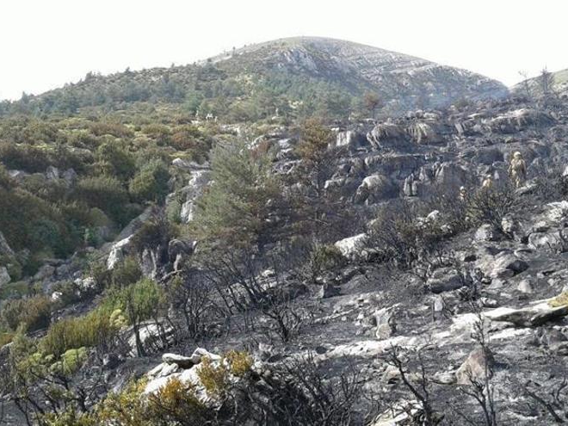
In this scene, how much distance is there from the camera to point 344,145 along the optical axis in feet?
90.5

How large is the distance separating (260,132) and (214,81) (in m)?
33.1

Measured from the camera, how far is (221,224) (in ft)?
56.2

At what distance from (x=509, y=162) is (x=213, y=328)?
1984 centimetres

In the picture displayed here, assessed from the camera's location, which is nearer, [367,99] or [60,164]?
[60,164]

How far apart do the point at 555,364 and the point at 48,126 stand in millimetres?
31688

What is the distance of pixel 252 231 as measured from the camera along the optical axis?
1737 centimetres

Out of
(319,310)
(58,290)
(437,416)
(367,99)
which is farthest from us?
(367,99)

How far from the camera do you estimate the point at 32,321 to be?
14.4m

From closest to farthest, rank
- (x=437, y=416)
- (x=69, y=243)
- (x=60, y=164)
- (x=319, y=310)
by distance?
(x=437, y=416) → (x=319, y=310) → (x=69, y=243) → (x=60, y=164)

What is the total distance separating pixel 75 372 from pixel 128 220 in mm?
15408

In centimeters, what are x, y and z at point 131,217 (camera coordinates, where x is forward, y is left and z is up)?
(2421, 700, -20)

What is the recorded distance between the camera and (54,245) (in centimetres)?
2099

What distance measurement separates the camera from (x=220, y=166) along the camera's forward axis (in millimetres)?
18312

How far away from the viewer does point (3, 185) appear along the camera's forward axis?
2265 cm

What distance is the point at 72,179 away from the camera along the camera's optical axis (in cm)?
2550

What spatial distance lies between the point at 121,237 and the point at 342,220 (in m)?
9.80

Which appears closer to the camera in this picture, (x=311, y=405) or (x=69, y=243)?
(x=311, y=405)

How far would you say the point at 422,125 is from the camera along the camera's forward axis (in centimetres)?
3073

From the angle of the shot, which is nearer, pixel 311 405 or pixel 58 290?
pixel 311 405

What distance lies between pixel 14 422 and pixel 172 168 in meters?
22.0

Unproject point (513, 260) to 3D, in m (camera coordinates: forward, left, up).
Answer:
(8.68, -3.99, -0.82)

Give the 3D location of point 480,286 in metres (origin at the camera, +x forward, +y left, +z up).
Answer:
(8.38, -3.29, -1.22)
